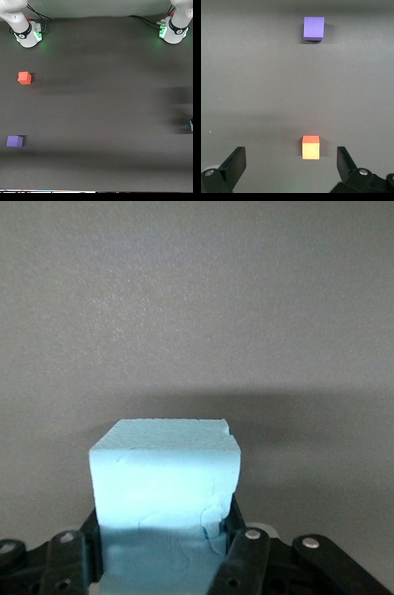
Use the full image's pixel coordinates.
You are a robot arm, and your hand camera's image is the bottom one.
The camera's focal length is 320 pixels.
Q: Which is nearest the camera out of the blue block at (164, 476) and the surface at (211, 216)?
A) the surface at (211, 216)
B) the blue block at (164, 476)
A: B
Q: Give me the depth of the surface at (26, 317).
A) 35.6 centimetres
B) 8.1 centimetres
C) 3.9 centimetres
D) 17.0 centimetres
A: D
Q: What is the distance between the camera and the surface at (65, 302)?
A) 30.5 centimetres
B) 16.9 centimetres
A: B
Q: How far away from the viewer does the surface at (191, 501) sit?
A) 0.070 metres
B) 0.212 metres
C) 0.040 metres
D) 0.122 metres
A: D
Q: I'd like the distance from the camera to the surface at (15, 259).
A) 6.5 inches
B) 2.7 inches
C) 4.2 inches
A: A
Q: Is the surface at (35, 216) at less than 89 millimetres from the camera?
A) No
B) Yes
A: A
